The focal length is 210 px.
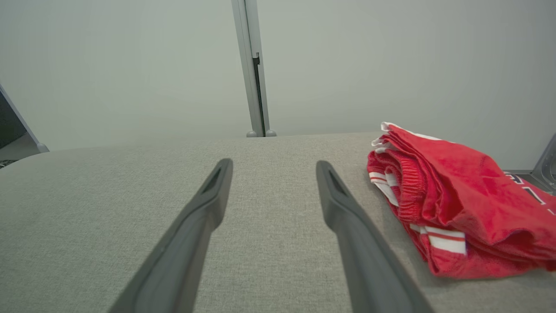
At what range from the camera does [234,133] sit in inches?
30.53

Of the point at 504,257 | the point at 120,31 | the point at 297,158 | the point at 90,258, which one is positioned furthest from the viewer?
the point at 120,31

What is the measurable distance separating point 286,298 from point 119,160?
418mm

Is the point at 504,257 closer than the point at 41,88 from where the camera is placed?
Yes

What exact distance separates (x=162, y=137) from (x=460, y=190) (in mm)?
873

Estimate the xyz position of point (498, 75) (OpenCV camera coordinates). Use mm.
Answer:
(642, -225, 585)

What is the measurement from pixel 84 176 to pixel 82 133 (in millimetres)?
645

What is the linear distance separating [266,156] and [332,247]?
0.202 m

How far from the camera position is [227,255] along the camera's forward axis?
221 mm

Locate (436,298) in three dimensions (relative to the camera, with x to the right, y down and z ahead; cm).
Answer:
(13.7, 12.4, 17.4)

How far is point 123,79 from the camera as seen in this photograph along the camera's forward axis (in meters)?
0.702

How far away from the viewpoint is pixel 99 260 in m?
0.227

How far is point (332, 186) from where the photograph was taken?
88mm

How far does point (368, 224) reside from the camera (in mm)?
71

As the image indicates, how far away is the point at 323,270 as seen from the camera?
20.2 cm

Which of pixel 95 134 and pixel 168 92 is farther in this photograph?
pixel 95 134

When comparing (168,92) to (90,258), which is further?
(168,92)

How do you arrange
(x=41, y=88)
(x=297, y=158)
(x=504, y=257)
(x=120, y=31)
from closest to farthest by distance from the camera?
(x=504, y=257) < (x=297, y=158) < (x=120, y=31) < (x=41, y=88)

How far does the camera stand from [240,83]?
67.6 cm

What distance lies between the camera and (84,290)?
0.202 m

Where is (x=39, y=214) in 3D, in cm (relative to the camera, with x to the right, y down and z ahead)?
(-35.1, 9.2, 29.5)

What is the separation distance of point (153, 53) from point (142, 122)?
265 mm

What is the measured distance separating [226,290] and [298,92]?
0.591 m
